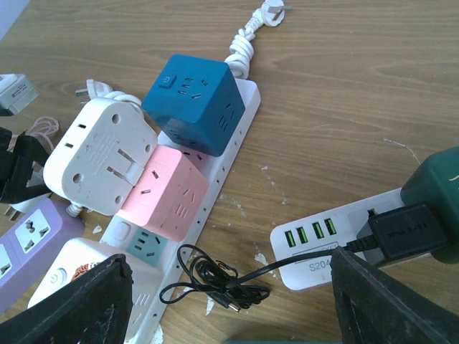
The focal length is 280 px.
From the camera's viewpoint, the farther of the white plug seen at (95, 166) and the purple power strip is the purple power strip.
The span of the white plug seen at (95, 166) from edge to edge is 0.053 metres.
